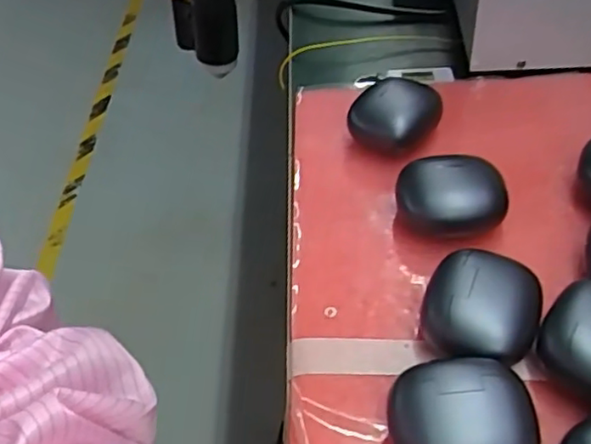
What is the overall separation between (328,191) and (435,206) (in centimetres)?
7.3

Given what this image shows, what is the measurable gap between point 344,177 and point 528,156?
0.113 meters

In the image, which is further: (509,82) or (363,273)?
(509,82)

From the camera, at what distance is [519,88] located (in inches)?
17.02

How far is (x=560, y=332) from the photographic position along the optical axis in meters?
0.267

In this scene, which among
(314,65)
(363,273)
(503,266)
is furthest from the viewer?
(314,65)

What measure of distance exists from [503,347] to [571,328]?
2.8 centimetres

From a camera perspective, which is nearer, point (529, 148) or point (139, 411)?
point (139, 411)

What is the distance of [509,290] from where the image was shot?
28.6cm

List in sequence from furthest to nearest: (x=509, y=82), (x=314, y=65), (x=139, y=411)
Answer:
(x=314, y=65), (x=509, y=82), (x=139, y=411)

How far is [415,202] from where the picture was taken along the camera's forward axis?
1.099 ft

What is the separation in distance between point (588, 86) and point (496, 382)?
0.260 meters

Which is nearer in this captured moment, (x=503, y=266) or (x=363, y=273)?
(x=503, y=266)

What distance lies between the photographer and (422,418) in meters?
0.249

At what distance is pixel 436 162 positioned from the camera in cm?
34.7

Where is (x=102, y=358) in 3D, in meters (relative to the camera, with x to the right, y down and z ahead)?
(-0.081, 0.057, 0.264)

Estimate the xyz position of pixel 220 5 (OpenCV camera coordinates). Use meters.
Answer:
(-0.058, -0.166, 0.484)

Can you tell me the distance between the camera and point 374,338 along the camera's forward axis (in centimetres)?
30.6

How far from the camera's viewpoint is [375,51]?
0.502m

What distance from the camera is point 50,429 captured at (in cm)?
21.5

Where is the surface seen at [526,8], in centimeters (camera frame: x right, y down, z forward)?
(15.1, -13.9, 41.2)

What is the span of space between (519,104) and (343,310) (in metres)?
0.203

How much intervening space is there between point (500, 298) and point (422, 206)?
0.068 m
